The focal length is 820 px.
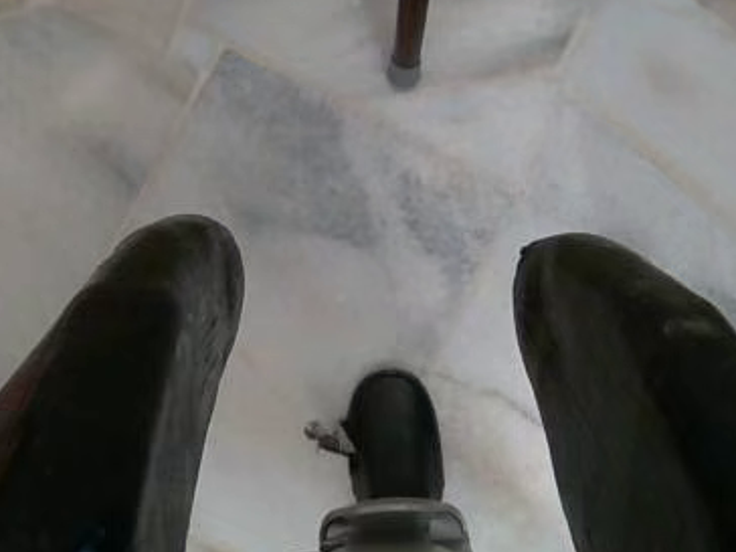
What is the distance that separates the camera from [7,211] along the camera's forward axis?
0.660 m

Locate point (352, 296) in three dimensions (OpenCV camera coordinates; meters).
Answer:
(-0.014, 0.016, 0.657)

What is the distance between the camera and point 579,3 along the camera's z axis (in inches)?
25.48

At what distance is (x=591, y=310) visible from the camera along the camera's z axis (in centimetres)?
8.3

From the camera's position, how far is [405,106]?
65.1cm

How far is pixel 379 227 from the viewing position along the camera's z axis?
65.5 centimetres

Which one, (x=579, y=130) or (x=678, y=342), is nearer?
(x=678, y=342)

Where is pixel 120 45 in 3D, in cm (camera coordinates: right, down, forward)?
(-20.8, -19.2, 65.4)

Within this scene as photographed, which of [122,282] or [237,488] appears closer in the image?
[122,282]

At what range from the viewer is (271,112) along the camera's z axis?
2.142ft

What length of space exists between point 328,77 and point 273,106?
0.050 meters

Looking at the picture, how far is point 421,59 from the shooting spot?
650 millimetres

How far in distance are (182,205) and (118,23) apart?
0.535 feet

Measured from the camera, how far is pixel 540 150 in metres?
0.651

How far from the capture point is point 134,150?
2.153 ft

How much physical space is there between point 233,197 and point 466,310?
0.684ft

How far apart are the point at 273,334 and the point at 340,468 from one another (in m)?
0.118

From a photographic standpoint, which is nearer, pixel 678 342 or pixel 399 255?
pixel 678 342

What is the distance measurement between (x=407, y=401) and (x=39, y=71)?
407 millimetres

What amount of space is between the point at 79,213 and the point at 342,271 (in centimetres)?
22.3

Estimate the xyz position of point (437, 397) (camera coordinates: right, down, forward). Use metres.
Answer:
(0.054, 0.096, 0.659)
